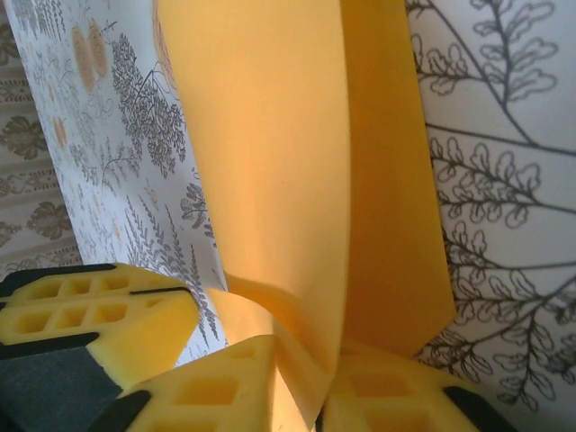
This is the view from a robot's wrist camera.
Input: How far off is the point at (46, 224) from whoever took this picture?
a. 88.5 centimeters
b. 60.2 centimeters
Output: b
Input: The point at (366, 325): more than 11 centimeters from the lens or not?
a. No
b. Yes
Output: a
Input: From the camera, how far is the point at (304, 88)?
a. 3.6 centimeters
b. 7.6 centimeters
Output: b
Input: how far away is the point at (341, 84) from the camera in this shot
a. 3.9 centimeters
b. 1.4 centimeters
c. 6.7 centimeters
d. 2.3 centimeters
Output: c
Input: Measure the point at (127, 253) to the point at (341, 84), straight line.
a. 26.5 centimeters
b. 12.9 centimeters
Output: a
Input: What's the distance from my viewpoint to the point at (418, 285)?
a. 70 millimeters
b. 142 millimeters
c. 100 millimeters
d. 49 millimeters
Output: a
